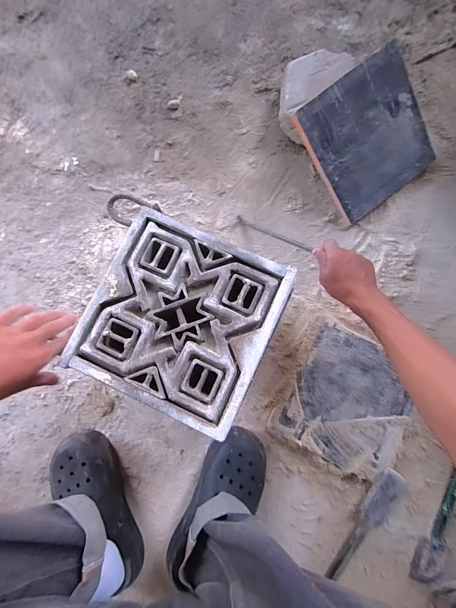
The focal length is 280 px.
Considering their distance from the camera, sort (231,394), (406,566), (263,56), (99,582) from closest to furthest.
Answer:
(231,394), (99,582), (406,566), (263,56)

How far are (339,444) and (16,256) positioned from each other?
78.1cm

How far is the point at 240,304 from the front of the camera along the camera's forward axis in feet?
1.157

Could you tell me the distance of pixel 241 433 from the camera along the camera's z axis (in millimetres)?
518

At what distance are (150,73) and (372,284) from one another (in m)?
0.685

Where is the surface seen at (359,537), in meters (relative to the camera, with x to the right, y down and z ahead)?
(0.250, 0.442, 0.524)

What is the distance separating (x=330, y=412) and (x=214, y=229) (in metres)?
0.452

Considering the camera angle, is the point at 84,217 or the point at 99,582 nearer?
the point at 99,582

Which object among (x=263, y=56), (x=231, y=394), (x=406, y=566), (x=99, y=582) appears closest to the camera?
(x=231, y=394)

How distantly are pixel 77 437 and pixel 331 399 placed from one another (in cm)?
48.6

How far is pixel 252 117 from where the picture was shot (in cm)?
62.7

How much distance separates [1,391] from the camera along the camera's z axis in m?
0.295

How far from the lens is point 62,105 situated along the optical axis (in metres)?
0.628

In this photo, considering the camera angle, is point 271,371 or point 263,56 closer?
point 271,371

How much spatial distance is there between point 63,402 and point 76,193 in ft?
1.477

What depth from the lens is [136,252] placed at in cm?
36.6

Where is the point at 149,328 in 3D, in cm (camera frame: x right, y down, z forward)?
(-10.0, 3.1, 35.0)

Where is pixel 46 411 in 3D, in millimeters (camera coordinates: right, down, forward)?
(-373, 221, 566)

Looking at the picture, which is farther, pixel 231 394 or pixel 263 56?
pixel 263 56

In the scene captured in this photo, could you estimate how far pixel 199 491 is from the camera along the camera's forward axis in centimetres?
48.9

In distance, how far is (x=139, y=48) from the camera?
0.652 metres

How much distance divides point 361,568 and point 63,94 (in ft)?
3.866

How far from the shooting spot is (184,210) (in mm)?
613
